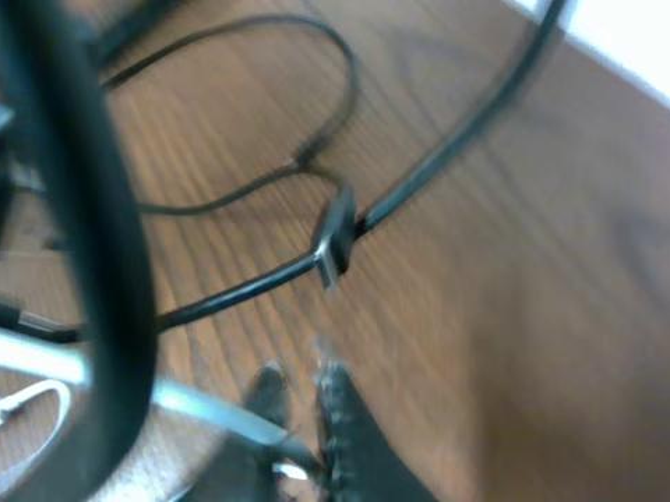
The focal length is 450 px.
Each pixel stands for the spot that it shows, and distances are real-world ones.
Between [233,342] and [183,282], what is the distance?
0.047 meters

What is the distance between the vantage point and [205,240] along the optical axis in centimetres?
26.2

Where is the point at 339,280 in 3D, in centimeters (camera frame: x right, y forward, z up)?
(0.2, 24.9, -1.6)

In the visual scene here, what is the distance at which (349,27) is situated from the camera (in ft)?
1.166

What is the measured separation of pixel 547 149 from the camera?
0.291 metres

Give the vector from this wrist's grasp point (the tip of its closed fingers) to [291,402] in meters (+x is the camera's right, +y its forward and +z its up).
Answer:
(-0.013, 0.123, -0.039)

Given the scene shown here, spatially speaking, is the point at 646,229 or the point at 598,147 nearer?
the point at 646,229

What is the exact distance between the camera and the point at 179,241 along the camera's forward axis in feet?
0.857

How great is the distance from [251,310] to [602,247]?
19.2 cm

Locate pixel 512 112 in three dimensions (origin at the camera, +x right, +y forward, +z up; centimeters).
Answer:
(11.6, 30.7, 9.1)

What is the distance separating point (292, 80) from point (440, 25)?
124 mm

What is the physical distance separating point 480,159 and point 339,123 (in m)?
0.093

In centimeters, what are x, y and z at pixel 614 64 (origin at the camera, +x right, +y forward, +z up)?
(19.2, 32.8, 12.9)

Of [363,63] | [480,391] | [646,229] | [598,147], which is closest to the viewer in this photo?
[480,391]

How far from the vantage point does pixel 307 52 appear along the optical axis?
34.2 cm

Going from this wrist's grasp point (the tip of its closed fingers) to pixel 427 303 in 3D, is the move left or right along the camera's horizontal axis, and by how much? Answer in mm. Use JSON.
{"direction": "right", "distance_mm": 57}

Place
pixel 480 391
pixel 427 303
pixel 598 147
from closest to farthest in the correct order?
1. pixel 480 391
2. pixel 427 303
3. pixel 598 147

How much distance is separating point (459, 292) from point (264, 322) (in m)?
0.104

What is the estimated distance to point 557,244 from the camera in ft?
0.848

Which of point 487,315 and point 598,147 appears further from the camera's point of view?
point 598,147

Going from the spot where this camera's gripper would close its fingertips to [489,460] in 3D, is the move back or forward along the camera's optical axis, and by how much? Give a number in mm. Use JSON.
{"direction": "forward", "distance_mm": 111}

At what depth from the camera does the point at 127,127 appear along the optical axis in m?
0.308

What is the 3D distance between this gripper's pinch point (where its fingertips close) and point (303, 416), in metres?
0.127

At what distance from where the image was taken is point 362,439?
0.065 metres

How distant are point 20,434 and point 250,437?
0.694 feet

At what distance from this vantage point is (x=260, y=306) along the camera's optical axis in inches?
9.49

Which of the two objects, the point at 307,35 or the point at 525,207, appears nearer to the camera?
the point at 525,207
